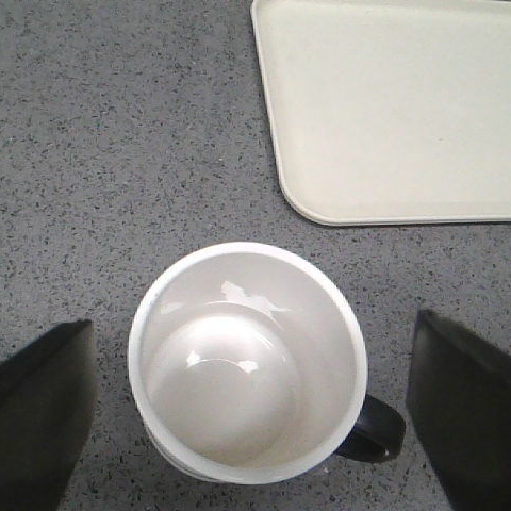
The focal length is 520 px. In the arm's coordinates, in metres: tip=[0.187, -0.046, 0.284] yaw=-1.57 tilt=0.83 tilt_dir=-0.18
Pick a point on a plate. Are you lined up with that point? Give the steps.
Plate: pixel (424, 108)
Spot straight below the gripper: (175, 441)
Offset right in the picture ~ 0.169 m
Offset up in the picture ~ 0.245 m
Picture right, in the arm's axes = (cos(yaw), sin(yaw)) = (cos(-1.57), sin(-1.57)) = (0.001, -1.000)
Picture up, in the arm's axes = (-sin(yaw), cos(yaw)) = (1.000, 0.001)
Move = offset right * picture right + offset up * picture up = 0.169 * (0.001, -1.000) + 0.245 * (1.000, 0.001) = (0.245, -0.169) m
Goal = tip + move = (0.187, -0.046) + (0.245, -0.169) = (0.432, -0.215) m
Distance to move = sqrt(0.245**2 + (-0.169)**2) = 0.298 m
Lined up (within 0.02 m)? 0.298 >= 0.02, so no
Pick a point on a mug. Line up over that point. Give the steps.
Mug: pixel (246, 364)
Spot straight below the gripper: (175, 441)
Offset right in the picture ~ 0.036 m
Offset up in the picture ~ 0.041 m
Picture right, in the arm's axes = (cos(yaw), sin(yaw)) = (cos(-1.57), sin(-1.57)) = (0.001, -1.000)
Picture up, in the arm's axes = (-sin(yaw), cos(yaw)) = (1.000, 0.001)
Move = offset right * picture right + offset up * picture up = 0.036 * (0.001, -1.000) + 0.041 * (1.000, 0.001) = (0.041, -0.036) m
Goal = tip + move = (0.187, -0.046) + (0.041, -0.036) = (0.228, -0.082) m
Distance to move = sqrt(0.041**2 + (-0.036)**2) = 0.055 m
Lined up to begin with (within 0.02 m)? 0.055 >= 0.02, so no
